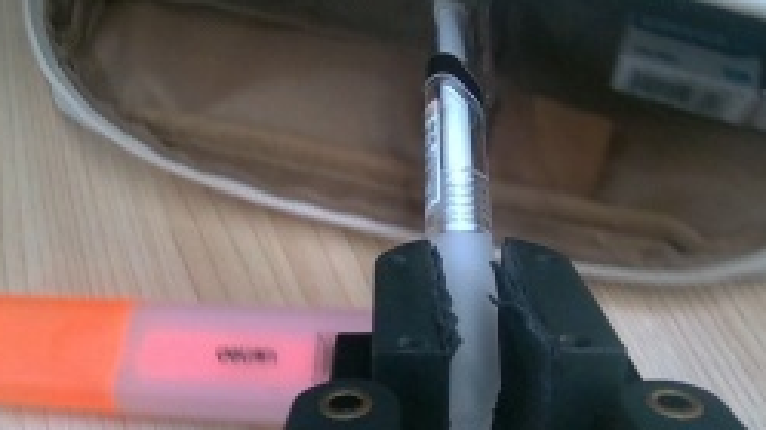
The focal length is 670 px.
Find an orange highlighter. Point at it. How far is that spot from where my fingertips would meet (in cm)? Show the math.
Where the fingertips would meet: at (460, 296), depth: about 11.2 cm
Orange highlighter: at (143, 357), depth: about 13.9 cm
Forward = object depth - fingertip depth = 13.9 - 11.2 = 2.7 cm
Right of the fingertips: about -6.4 cm
Down from the fingertips: about 1.4 cm
Straight-line distance = sqrt(forward^2 + right^2 + down^2) = sqrt(2.7^2 + (-6.4)^2 + 1.4^2) = 7.1 cm
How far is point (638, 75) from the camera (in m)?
0.158
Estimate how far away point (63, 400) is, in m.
0.142
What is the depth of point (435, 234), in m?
0.096
